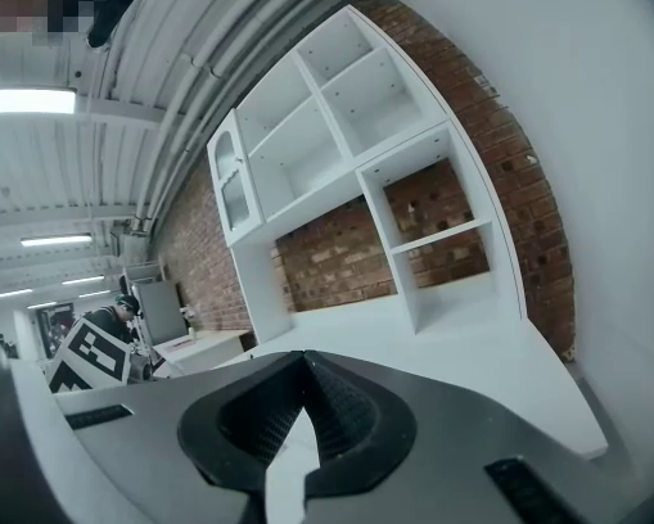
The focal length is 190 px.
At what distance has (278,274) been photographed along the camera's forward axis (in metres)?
1.142

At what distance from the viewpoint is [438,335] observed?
1.491 feet

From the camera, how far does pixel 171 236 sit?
2.117m

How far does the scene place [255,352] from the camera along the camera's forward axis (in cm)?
76.2

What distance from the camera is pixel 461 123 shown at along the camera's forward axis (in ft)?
1.853

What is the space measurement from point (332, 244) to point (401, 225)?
33.4 centimetres

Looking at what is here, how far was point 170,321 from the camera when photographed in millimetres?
1901

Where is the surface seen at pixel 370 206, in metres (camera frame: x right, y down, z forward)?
(0.120, -0.150, 0.509)

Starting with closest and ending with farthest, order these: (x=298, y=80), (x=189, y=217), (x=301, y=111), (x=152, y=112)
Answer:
(x=301, y=111) < (x=298, y=80) < (x=152, y=112) < (x=189, y=217)

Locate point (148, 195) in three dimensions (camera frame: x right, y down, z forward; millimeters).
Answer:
(-2261, -831, 1809)

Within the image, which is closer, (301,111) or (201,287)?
(301,111)

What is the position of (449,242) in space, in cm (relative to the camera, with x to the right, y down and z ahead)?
(45.9, -7.1, 66.9)

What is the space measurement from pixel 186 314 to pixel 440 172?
1934mm

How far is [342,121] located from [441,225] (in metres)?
0.519

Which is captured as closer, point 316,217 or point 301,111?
point 301,111

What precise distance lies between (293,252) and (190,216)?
1.467 metres

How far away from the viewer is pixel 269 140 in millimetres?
675

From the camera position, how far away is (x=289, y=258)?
3.543 ft

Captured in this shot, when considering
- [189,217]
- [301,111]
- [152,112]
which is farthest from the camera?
[189,217]

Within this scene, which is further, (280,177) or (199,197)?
(199,197)

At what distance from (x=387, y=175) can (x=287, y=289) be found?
0.820m

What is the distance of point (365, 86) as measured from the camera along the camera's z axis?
539mm

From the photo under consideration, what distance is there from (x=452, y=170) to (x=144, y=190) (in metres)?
2.670
